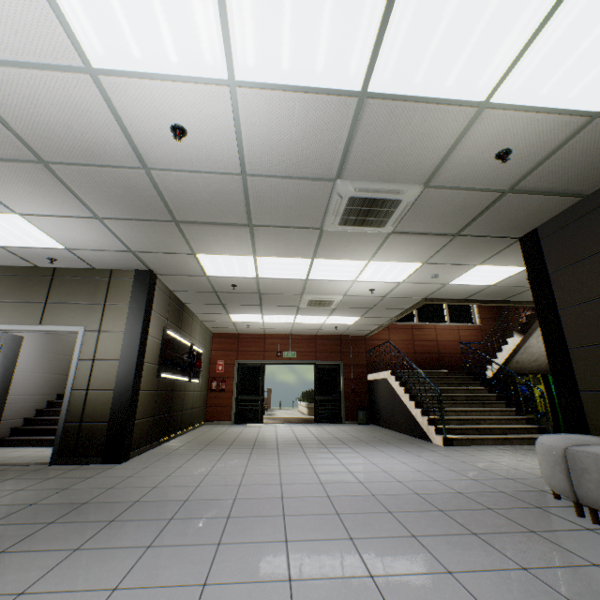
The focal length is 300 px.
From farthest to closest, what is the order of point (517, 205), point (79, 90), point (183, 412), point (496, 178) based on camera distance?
point (183, 412)
point (517, 205)
point (496, 178)
point (79, 90)

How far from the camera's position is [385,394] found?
32.6ft

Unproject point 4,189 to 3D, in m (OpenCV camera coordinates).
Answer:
(-3.39, -1.26, 3.44)

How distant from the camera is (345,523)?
2580mm

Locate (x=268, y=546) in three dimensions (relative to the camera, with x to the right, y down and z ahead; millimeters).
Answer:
(-230, 1802, 2197)

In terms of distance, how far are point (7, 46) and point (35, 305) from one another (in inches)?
184

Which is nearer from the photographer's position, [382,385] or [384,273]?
[384,273]

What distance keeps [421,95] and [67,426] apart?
642cm

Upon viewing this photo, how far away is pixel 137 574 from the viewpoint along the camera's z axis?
1.85m

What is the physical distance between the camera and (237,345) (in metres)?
11.5

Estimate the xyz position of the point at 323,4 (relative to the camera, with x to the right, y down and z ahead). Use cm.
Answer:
(14, -177, 179)

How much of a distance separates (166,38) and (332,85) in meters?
1.16

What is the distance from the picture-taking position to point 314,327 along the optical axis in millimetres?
10656

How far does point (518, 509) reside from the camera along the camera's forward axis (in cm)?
290

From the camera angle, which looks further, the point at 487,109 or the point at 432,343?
the point at 432,343

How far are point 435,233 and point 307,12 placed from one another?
10.9 feet

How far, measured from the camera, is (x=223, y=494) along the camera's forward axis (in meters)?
3.31

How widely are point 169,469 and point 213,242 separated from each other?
3.43m

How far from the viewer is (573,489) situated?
2736 millimetres

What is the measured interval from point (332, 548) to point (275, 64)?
3.48m

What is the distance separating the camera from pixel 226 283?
638 centimetres

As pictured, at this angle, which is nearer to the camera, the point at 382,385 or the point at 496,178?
the point at 496,178

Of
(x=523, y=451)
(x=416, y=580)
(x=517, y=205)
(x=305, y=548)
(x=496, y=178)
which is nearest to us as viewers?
(x=416, y=580)
